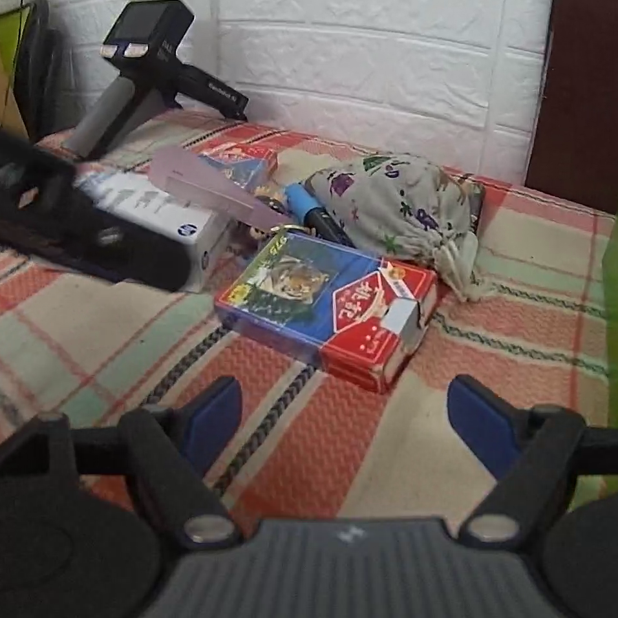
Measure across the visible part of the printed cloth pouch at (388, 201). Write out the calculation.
True size ≈ 10.6 cm
Opposite edges: (323, 170), (478, 245)
Size in pixels = sqrt((478 - 323)^2 + (245 - 170)^2) = 172 px
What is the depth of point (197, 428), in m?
0.100
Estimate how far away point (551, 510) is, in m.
0.064
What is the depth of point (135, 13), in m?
0.399
